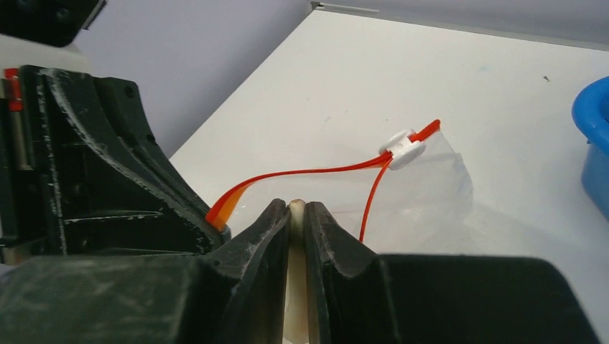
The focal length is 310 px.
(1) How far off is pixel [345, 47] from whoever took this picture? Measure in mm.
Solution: Somewhere near 636 millimeters.
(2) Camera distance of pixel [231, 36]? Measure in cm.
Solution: Around 68.5 centimeters.
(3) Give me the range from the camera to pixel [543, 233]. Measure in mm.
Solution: Around 336 millimeters.
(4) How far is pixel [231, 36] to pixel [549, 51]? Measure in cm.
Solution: Around 58.5 centimeters.
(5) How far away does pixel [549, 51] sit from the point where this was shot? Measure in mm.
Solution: That's 454 millimeters.
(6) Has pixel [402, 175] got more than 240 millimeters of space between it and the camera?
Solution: yes
